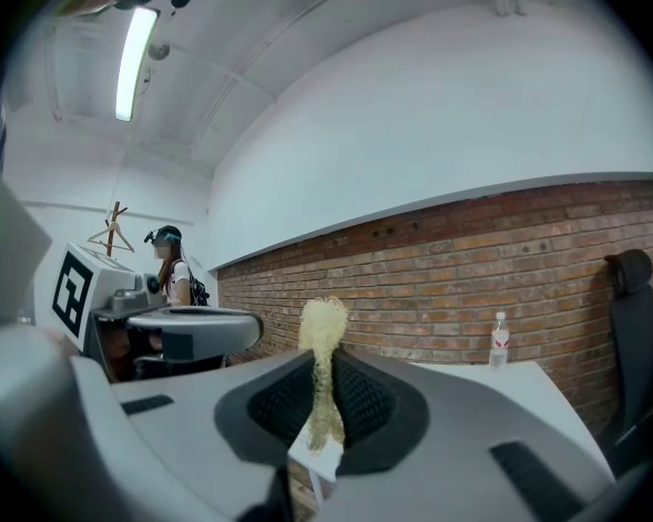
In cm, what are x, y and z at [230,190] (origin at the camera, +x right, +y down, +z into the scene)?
(-119.8, -89.8, 185.1)

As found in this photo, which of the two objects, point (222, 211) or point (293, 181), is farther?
point (222, 211)

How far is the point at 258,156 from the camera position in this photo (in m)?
1.449

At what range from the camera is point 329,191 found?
2.777ft

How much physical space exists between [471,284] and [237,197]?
2.040 meters

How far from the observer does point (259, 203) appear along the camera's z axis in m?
1.303

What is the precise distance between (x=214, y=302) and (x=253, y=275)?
1.269 metres

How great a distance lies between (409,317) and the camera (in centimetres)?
68.6

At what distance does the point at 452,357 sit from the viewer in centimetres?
54.7

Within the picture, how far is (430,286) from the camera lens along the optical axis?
0.647m

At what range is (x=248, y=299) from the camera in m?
1.585

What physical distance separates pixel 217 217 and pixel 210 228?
373mm

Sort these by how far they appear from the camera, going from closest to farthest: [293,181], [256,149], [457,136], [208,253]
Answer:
[457,136]
[293,181]
[256,149]
[208,253]

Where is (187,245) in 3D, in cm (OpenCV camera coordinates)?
(-216.7, -26.5, 218.7)

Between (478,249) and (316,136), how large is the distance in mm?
1092

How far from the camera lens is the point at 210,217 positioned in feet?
7.678

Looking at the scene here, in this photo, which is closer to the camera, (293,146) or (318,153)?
(318,153)

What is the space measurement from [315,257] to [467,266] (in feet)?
2.657

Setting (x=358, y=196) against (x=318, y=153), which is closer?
(x=358, y=196)

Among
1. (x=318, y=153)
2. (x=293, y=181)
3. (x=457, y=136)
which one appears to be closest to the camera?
(x=457, y=136)

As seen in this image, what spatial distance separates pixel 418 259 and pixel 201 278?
9.257 feet

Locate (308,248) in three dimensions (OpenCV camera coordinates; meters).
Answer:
(-0.117, -0.081, 1.108)

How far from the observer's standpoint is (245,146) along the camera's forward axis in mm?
1751
